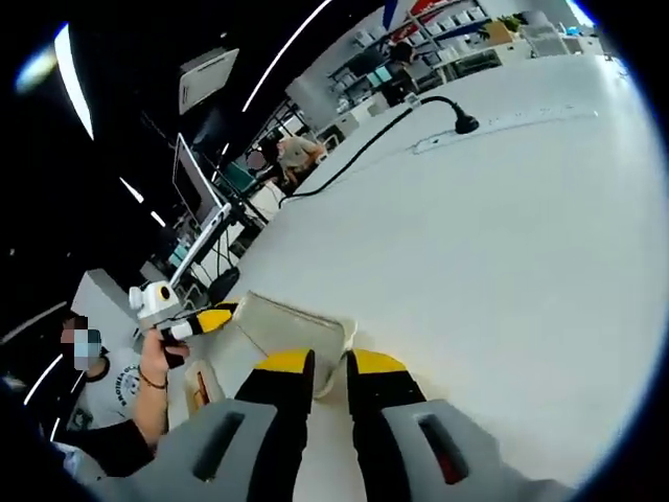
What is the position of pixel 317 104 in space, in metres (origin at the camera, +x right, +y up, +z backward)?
(-0.318, 3.238, -4.098)

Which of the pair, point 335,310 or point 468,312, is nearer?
point 468,312

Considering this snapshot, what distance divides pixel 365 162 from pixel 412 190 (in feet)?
0.693

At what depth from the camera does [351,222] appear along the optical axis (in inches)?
10.35

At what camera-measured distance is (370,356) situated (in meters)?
0.095

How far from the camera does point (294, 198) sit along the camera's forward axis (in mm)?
604

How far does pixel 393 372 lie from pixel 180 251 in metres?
3.876

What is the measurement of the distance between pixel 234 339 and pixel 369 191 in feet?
0.883

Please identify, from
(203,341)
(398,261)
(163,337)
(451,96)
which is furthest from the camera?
(451,96)

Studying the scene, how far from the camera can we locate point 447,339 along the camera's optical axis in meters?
0.096

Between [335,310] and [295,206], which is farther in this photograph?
[295,206]

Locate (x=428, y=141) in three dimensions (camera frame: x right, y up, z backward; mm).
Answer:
(146, 165, -282)

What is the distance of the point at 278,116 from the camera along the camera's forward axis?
453.4 cm

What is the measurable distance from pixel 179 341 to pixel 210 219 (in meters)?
0.402

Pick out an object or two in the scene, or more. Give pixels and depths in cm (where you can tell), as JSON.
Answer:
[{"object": "seated person", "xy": [109, 403]}, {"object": "case", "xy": [203, 388], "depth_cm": 20.4}, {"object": "plug", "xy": [462, 123], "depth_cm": 21.7}]

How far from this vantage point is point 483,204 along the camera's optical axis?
0.449ft

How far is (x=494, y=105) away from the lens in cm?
22.0

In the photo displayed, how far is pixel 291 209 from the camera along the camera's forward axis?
53.2cm
